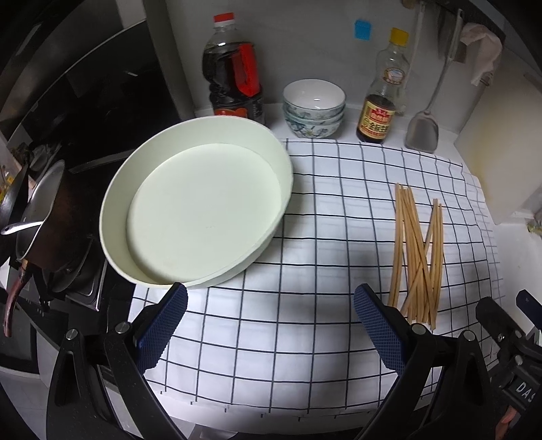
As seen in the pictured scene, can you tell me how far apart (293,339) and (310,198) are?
208 mm

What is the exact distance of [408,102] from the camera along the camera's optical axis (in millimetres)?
342

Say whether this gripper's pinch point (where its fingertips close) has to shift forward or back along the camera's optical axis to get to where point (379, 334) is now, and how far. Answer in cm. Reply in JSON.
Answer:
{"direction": "back", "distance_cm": 5.7}

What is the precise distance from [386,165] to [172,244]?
392mm

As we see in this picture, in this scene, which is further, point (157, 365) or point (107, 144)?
point (107, 144)

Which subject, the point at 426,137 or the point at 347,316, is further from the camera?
the point at 426,137

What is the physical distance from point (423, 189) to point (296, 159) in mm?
260

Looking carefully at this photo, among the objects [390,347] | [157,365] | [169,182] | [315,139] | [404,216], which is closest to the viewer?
[390,347]

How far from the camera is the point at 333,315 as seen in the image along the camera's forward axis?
23.9cm

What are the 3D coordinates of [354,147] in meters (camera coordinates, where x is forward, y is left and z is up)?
(0.349, -0.156, 0.147)

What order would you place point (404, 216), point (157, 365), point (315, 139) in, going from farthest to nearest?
point (315, 139) > point (404, 216) > point (157, 365)

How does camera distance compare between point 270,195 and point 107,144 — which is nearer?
point 270,195

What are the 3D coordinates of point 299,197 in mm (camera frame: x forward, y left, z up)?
(323, -45, 45)

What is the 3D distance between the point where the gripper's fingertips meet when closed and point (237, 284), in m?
0.146

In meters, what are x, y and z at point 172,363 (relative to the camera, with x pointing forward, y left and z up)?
(0.210, 0.131, -0.183)

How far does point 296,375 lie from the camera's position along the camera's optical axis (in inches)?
8.02

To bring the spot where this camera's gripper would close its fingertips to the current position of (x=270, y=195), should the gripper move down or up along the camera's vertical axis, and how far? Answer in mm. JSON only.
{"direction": "up", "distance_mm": 79}

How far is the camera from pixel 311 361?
212mm

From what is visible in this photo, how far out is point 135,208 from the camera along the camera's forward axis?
301 millimetres

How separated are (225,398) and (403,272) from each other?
0.302m

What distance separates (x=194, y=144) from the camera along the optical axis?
13.81 inches

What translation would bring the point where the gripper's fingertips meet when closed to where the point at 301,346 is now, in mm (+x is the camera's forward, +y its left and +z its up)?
(92, -37, -112)

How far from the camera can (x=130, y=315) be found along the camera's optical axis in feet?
0.743

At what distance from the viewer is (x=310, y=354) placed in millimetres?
216

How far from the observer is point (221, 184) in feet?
1.025

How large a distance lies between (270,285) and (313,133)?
271 millimetres

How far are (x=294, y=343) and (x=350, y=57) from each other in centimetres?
50.1
